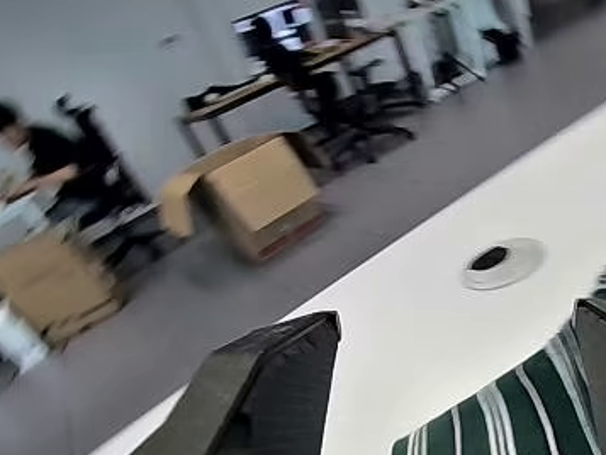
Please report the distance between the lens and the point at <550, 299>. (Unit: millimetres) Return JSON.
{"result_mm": 331}
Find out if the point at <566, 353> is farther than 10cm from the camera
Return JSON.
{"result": true}
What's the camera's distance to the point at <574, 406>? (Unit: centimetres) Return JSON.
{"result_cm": 19.0}
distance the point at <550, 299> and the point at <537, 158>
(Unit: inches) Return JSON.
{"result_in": 10.6}
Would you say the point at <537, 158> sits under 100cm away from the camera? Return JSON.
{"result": true}
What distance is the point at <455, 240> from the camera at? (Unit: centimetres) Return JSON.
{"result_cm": 46.9}
